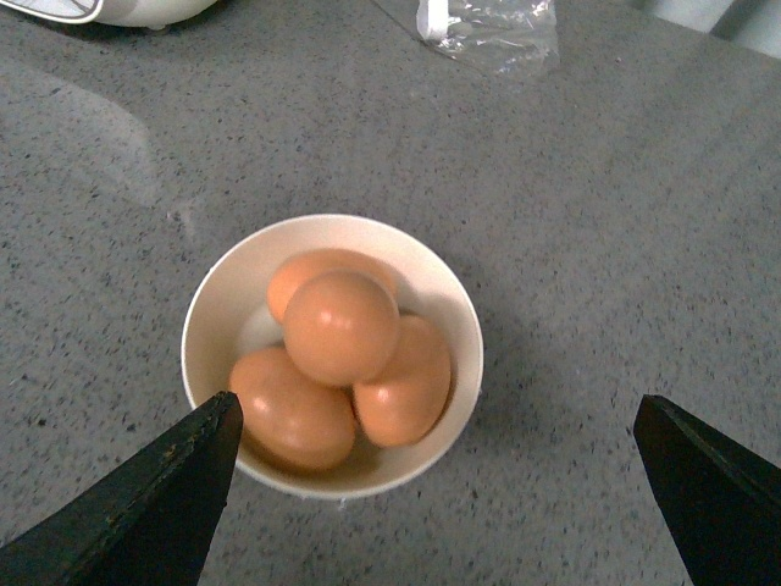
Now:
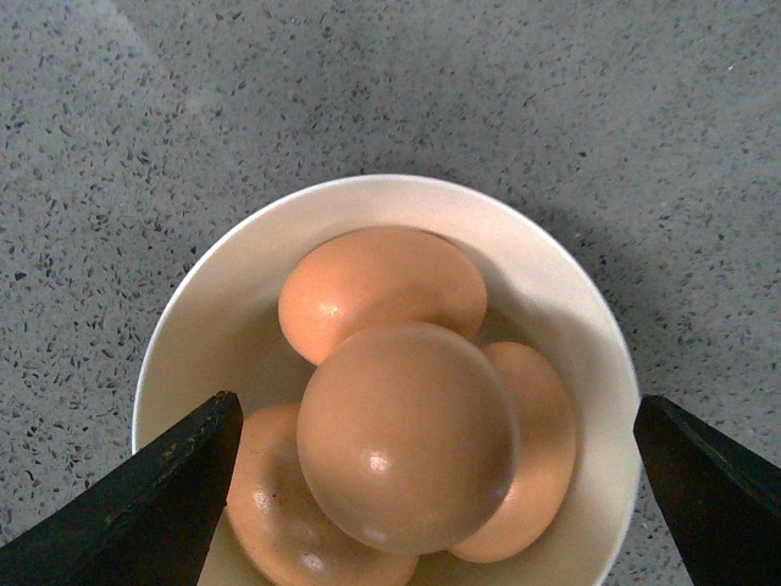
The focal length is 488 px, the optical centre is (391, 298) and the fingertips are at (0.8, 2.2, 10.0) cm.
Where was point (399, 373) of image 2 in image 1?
[335, 284]
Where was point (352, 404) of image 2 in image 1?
[311, 298]
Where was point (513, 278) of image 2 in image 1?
[413, 283]
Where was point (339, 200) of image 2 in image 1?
[305, 231]
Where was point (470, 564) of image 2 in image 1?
[386, 449]
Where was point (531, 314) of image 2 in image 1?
[425, 305]
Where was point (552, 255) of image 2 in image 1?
[433, 263]
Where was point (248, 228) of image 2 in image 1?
[247, 244]
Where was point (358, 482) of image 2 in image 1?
[315, 329]
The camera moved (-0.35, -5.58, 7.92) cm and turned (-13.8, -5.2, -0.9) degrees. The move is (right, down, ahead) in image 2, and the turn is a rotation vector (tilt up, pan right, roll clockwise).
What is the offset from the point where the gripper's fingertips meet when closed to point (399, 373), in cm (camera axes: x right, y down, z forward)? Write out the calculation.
Same point in image 1: (335, 284)
Lens distortion: small
With the camera's turn undone = (335, 284) rotated by (13.8, 5.2, 0.9) degrees = (380, 163)
Disparity in y = 163 - 373 = -210 px
Pixels from centre = 163 - 298 = -135 px
Depth = (focal length · move down - pixels from centre · move ahead) / disparity = (488 · (-5.58) - (-135) · 7.92) / (-210) = (-2723.04 - (-1069.2)) / (-210) = -1653.84 / (-210) = 7.9 cm
Right of the camera = (x - centre x) · depth / focal length = (399 - 391) · 7.9 / 488 = 0.1 cm
Down from the camera = (y - centre y) · depth / focal length = (373 - 298) · 7.9 / 488 = 1.2 cm
From the fingertips = (right, down, depth) - fingertips = (0.1, 1.2, 7.9) - (0.8, 2.2, 10.0) = (-0.7, -1.0, -2.1) cm
Is that point where the fingertips would close? no
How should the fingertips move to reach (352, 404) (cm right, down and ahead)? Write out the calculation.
Same point in image 1: (311, 298)
Lens distortion: small
With the camera's turn undone = (311, 298) rotated by (13.8, 5.2, 0.9) degrees = (355, 178)
Disparity in y = 178 - 404 = -226 px
Pixels from centre = 178 - 298 = -120 px
Depth = (focal length · move down - pixels from centre · move ahead) / disparity = (488 · (-5.58) - (-120) · 7.92) / (-226) = (-2723.04 - (-950.4)) / (-226) = -1772.64 / (-226) = 7.8 cm
Right of the camera = (x - centre x) · depth / focal length = (352 - 391) · 7.8 / 488 = -0.6 cm
Down from the camera = (y - centre y) · depth / focal length = (404 - 298) · 7.8 / 488 = 1.7 cm
From the fingertips = (right, down, depth) - fingertips = (-0.6, 1.7, 7.8) - (0.8, 2.2, 10.0) = (-1.4, -0.5, -2.2) cm
Is that point where the fingertips would close? maybe
